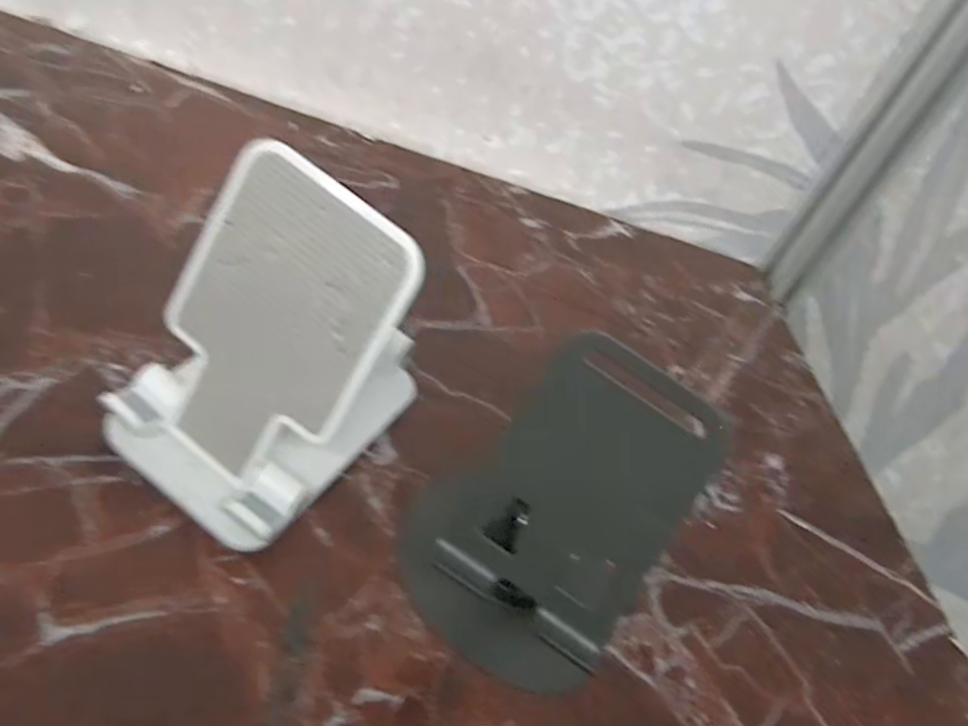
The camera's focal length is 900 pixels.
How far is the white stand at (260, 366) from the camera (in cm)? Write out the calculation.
Physical span ≈ 10.7 cm
Edge pixels: (167, 495), (374, 210)
Apparent span = √((374 − 167)² + (495 − 210)²) = 352 px
Distance = focal length × physical span ÷ apparent span = 900 × 10.7 ÷ 352 = 27.4 cm
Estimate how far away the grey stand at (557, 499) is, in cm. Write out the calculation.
Physical span ≈ 11.0 cm
Edge pixels: (462, 653), (644, 361)
Apparent span = √((644 − 462)² + (653 − 361)²) = 344 px
Distance = focal length × physical span ÷ apparent span = 900 × 11.0 ÷ 344 = 28.8 cm
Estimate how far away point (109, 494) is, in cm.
27.8
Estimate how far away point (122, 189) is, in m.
0.387
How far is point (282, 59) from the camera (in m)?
0.521
